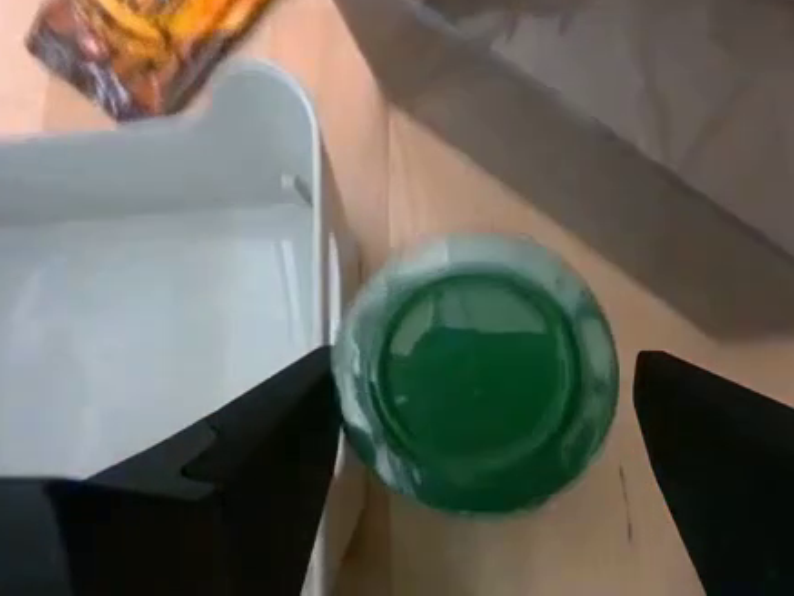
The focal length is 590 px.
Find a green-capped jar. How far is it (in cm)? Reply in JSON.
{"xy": [475, 373], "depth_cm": 9.1}
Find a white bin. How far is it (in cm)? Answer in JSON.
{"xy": [71, 333], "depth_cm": 21.2}
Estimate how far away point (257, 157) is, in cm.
18.1
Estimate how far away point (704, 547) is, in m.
0.084
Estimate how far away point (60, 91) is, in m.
0.239
